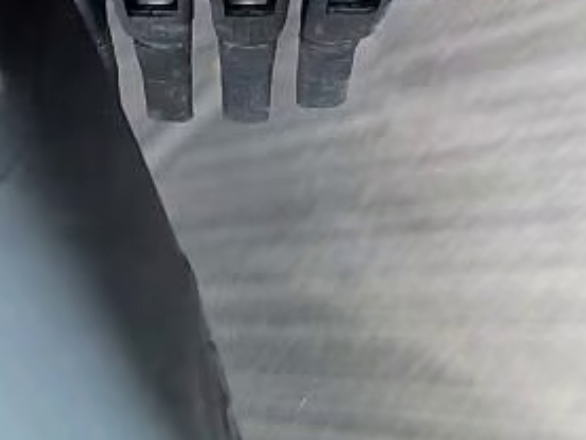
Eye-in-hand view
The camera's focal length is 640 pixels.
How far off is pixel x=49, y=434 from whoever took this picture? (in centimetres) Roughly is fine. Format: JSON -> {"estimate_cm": 6}
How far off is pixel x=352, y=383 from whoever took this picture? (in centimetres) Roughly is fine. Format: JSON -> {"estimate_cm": 64}
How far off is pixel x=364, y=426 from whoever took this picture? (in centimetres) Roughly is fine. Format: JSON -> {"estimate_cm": 63}
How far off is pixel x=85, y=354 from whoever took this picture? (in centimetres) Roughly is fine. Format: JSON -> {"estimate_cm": 6}
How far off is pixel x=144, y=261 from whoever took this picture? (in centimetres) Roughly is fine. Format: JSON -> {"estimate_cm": 6}
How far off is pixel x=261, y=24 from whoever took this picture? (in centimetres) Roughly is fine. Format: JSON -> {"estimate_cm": 13}
